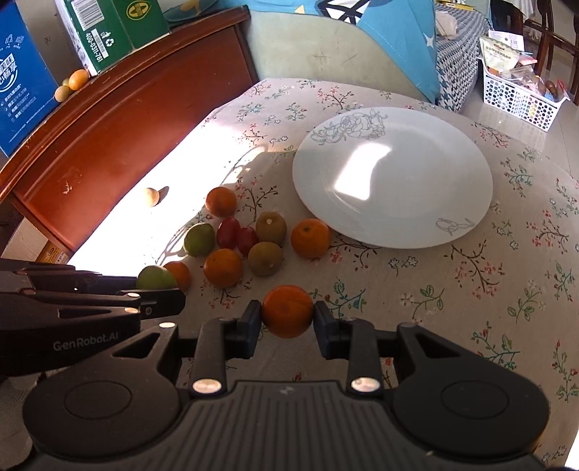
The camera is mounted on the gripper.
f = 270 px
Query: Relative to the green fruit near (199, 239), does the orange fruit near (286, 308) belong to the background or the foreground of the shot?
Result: the foreground
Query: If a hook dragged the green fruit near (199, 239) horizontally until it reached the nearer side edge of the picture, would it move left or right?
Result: left
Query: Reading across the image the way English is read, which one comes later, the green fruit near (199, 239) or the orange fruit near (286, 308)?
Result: the orange fruit
